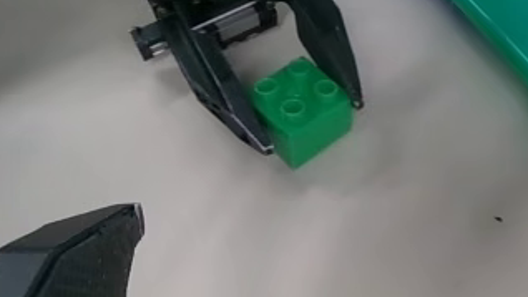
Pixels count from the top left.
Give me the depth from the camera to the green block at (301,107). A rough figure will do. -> Close to 10 in.
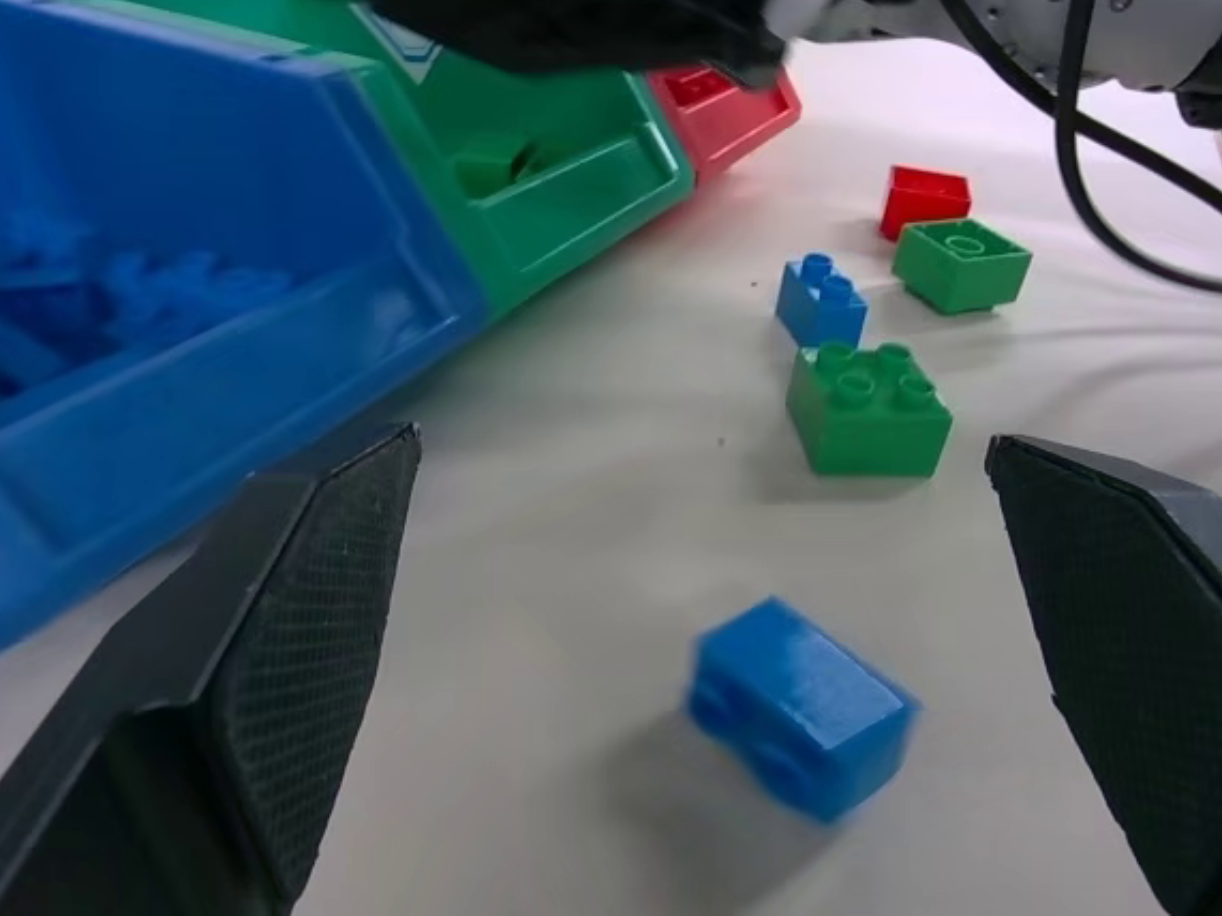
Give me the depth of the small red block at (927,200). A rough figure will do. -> Close to 13 in.
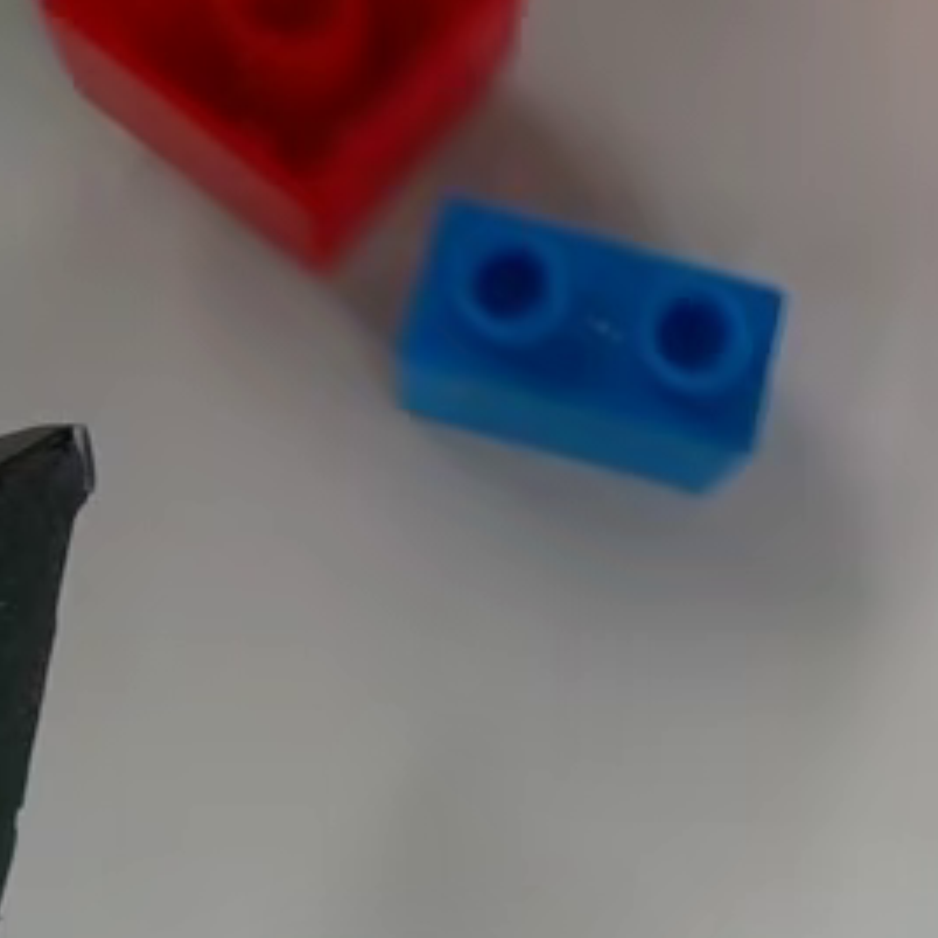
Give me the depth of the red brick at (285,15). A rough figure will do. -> Close to 5 in.
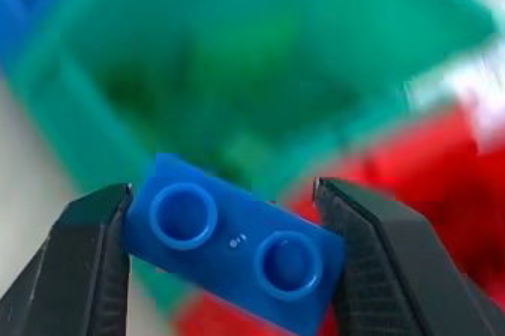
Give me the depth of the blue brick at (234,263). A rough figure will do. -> Close to 3 in.
